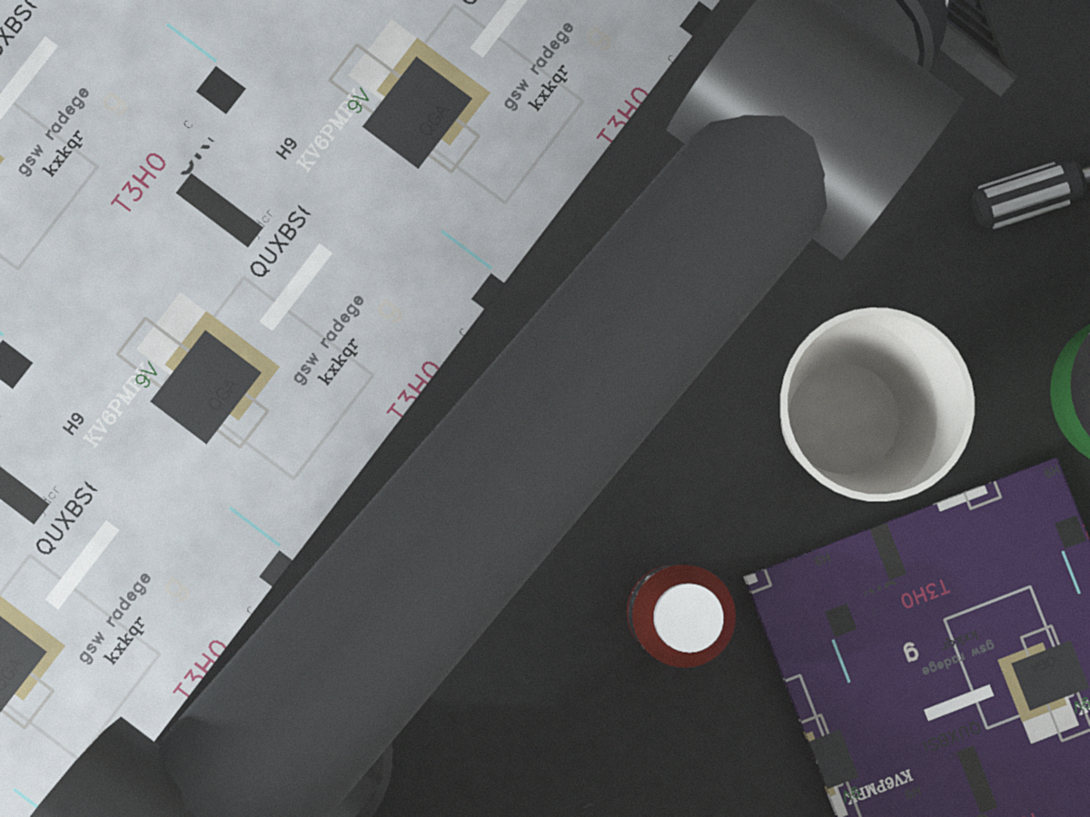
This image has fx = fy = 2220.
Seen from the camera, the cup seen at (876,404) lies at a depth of 1080 mm.
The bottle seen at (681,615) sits 980 mm from the camera.
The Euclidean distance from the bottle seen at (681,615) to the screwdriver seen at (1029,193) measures 276 mm.
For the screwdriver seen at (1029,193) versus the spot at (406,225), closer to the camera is the screwdriver seen at (1029,193).
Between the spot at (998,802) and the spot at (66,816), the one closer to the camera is the spot at (66,816).
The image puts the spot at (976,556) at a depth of 1068 mm.
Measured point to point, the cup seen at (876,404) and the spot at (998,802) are 199 mm apart.
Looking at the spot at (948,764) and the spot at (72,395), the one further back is the spot at (72,395).
